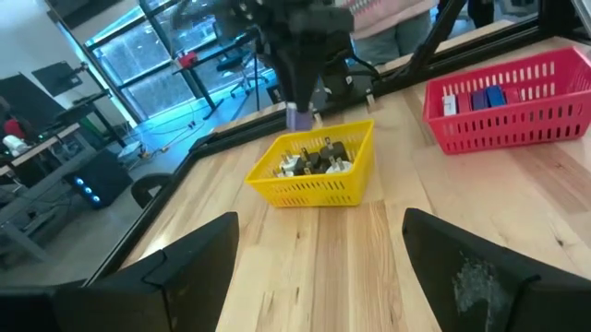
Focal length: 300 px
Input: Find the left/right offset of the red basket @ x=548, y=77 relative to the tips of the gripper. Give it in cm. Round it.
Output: 28 right
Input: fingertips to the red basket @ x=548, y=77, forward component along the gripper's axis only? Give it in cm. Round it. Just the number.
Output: 27
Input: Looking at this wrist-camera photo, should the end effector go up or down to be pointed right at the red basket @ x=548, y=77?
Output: up
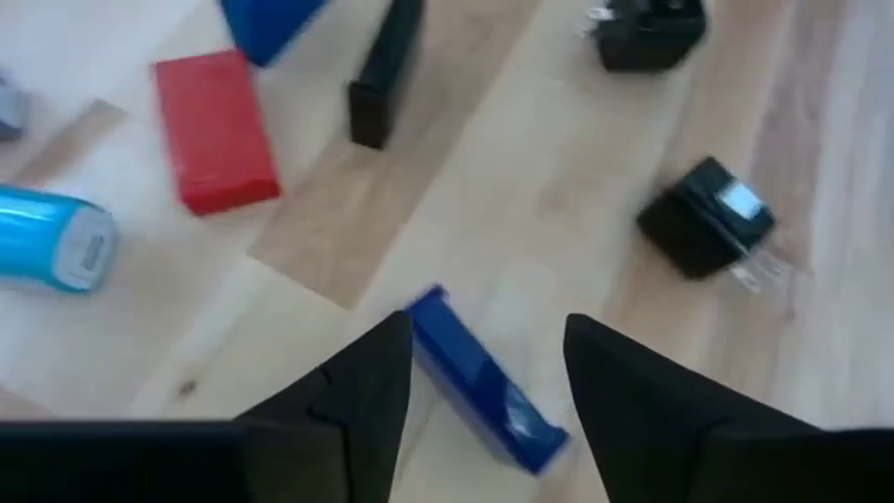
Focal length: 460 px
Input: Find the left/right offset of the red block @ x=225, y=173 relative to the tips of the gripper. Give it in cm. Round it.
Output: 9 left
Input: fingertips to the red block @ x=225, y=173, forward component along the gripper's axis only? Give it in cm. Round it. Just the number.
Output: 7
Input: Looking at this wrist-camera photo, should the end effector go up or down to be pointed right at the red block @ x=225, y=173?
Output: up
